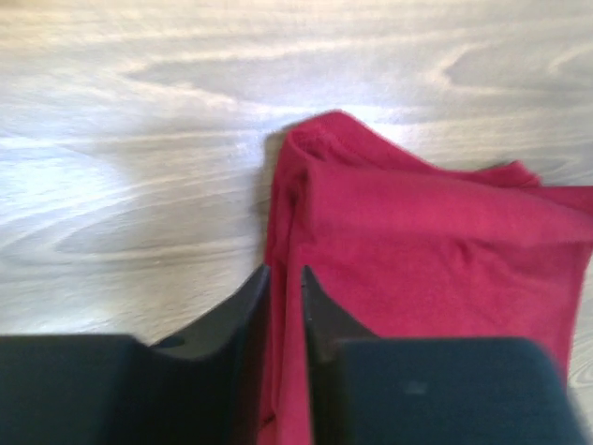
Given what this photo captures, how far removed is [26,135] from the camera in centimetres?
16.4

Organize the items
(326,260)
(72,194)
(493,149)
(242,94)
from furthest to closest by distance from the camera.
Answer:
(493,149)
(326,260)
(242,94)
(72,194)

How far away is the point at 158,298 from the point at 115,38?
12.8 cm

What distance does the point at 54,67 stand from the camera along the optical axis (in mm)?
164

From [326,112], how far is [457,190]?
94 mm

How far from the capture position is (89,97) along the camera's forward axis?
170mm

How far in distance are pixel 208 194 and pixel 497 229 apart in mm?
185

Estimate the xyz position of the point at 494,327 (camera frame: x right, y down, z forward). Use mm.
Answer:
(153, 81, 280)

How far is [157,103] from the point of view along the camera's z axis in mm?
181

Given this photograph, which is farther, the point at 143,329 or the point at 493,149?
the point at 493,149

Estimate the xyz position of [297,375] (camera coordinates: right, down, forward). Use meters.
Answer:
(0.001, 0.089, 0.213)

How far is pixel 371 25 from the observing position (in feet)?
0.706

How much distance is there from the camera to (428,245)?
0.244m

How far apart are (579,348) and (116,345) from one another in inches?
16.67

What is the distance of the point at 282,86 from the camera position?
0.202 m

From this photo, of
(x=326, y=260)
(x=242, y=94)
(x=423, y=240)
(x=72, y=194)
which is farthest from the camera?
(x=423, y=240)

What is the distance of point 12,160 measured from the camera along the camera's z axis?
16.3 centimetres

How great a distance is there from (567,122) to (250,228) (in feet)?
0.871

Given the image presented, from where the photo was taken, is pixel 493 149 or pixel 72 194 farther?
pixel 493 149

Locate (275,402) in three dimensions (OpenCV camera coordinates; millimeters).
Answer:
(-12, 105, 212)

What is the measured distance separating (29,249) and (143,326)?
0.065 meters

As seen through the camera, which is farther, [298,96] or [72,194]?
[298,96]

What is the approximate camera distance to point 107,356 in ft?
0.106
